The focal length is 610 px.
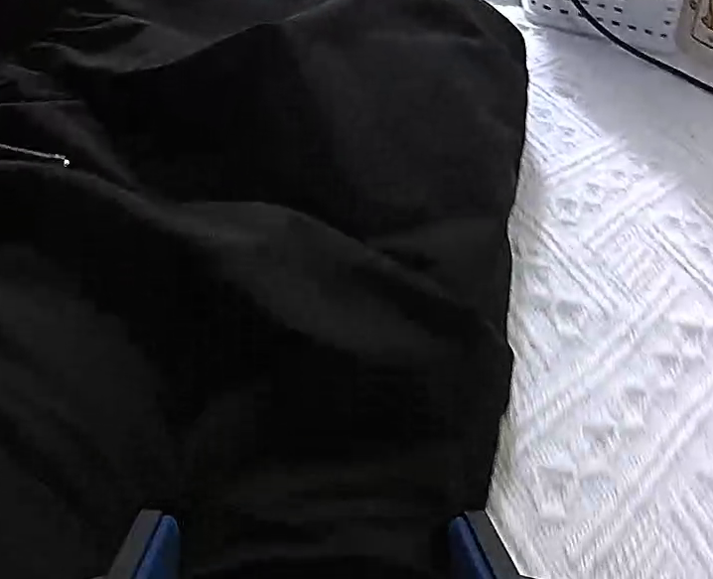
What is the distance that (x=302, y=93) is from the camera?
0.183m

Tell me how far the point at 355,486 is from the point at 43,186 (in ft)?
0.395

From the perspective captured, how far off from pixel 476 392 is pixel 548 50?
10.06 inches

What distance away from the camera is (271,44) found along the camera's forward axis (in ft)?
0.619

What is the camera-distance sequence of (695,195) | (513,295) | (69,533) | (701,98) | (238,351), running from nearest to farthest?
(69,533) → (238,351) → (513,295) → (695,195) → (701,98)

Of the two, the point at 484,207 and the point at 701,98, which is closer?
the point at 484,207

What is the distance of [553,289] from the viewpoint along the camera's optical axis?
0.173 metres

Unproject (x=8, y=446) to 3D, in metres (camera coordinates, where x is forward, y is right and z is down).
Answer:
(0.116, -0.076, 0.033)

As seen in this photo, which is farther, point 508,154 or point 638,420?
point 508,154

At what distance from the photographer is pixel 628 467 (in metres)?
0.132

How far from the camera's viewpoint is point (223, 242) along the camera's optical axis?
0.145 metres

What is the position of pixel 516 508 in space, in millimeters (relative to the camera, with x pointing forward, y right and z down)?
(124, 36, 47)

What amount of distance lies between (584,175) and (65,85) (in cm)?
19.4

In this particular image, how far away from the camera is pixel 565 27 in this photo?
0.341m

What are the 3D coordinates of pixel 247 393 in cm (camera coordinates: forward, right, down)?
(13.0, -2.3, 2.2)

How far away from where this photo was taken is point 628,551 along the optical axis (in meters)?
0.117

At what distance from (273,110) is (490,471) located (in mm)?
122

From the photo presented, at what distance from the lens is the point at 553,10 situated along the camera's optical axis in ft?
1.105

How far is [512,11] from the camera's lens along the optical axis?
1.177 feet

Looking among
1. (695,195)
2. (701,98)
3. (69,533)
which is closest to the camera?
(69,533)

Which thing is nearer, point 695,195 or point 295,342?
point 295,342

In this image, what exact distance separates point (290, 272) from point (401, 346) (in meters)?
0.031

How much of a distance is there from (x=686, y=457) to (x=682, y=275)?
7.1cm
